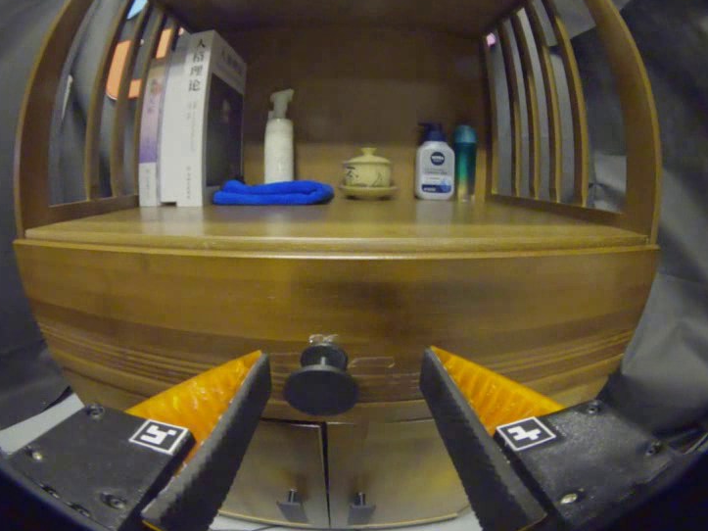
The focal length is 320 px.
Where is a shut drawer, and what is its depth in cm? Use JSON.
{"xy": [338, 306], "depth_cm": 16.5}
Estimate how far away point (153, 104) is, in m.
0.323
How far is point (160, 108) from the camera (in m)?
0.324
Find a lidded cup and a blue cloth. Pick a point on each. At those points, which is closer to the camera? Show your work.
Lidded cup: at (367, 170), depth ~ 42.9 cm
Blue cloth: at (274, 192), depth ~ 36.7 cm
Compare the depths: 36.7 < 42.9
Closer: blue cloth
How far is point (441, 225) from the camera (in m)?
0.220
